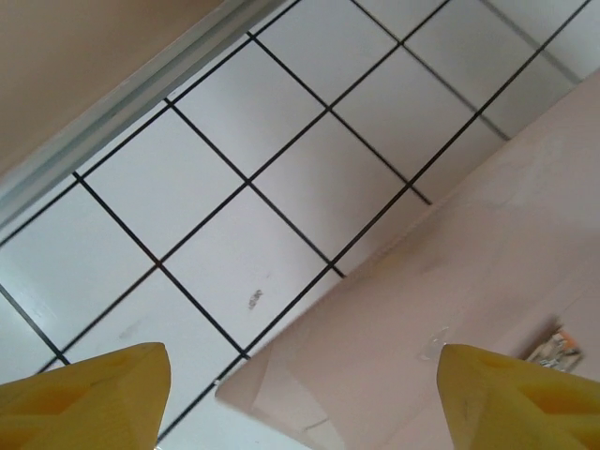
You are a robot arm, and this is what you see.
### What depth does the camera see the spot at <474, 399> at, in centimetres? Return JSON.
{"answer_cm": 7.6}

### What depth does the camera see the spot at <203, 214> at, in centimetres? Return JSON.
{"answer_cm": 31.3}

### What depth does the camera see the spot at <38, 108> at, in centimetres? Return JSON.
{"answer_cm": 30.0}

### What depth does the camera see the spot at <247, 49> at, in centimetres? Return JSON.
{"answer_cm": 34.3}

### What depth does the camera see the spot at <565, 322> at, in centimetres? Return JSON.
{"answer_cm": 31.4}

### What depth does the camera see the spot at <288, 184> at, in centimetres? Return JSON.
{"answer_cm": 32.2}

